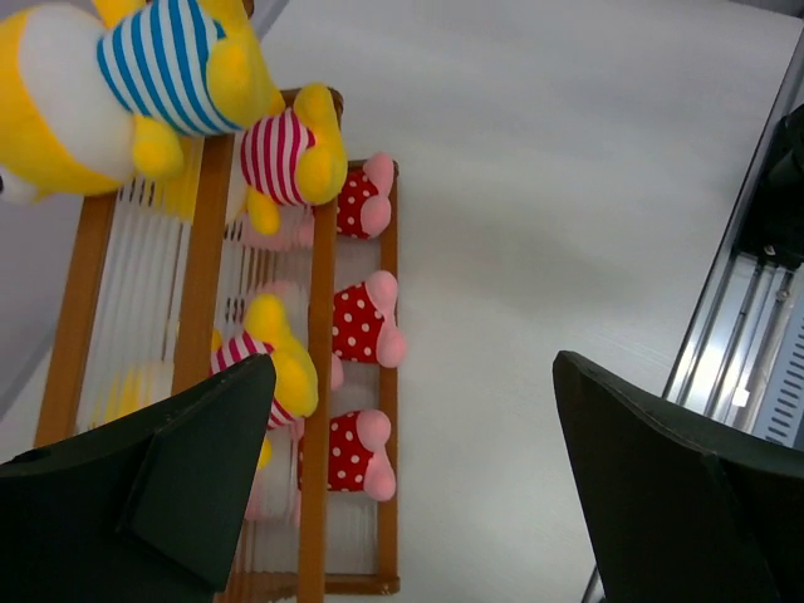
To come at the toy from its side facing the gripper, should you approach it from its left or right, in the camera's view?
right
As the camera sees it, are both 'the gripper isn't left of the toy' and 'the toy isn't right of the gripper' true?
yes
Swinging the camera left or right: which one points it more at the pink-white striped shirt located at column 274, row 143?
left
